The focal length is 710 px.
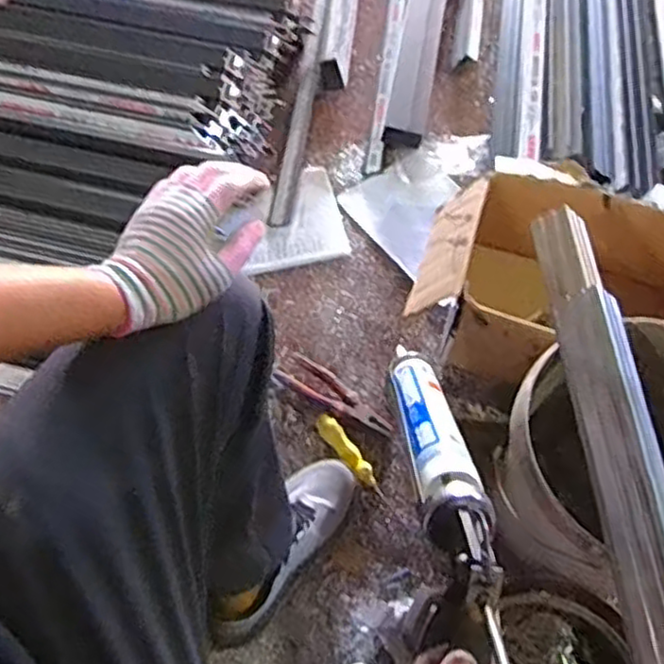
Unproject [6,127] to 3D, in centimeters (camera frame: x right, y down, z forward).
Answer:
(-54.3, -34.1, 117.5)

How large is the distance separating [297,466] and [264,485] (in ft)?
0.862

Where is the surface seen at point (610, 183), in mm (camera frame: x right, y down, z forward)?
(498, -265, 1259)

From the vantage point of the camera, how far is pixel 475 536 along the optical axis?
476mm

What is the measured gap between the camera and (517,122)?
4.295ft

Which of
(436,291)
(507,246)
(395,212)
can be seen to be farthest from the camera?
(395,212)

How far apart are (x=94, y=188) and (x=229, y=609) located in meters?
0.697

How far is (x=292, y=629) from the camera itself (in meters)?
0.963

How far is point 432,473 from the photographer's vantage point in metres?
0.550

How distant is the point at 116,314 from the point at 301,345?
64.5 centimetres

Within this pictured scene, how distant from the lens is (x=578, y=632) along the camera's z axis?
91.7 centimetres

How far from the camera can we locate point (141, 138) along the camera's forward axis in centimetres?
114.6

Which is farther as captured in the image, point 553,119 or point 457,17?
point 457,17

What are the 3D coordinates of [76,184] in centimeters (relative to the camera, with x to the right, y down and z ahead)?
(-41.9, -24.2, 115.6)

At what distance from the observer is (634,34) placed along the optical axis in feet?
4.944

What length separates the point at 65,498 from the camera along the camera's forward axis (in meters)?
0.506

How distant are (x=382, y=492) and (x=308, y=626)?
0.211 metres

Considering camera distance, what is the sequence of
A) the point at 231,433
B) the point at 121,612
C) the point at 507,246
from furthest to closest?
the point at 507,246 → the point at 231,433 → the point at 121,612

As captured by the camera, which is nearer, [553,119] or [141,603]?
[141,603]

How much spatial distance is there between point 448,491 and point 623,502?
26.5cm

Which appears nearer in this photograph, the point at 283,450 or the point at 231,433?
the point at 231,433

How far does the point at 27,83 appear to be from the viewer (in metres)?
1.164

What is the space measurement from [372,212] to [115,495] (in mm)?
884
